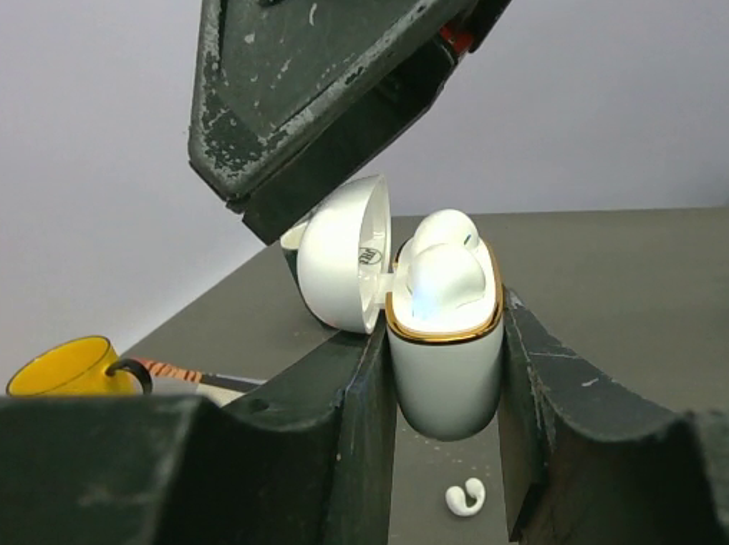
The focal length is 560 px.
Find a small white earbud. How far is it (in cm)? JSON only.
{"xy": [457, 504], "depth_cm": 38.1}
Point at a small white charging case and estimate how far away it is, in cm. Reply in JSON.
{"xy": [438, 293], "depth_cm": 10.4}
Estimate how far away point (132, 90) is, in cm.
74.7
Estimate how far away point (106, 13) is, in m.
0.717
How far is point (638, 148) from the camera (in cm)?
77.1
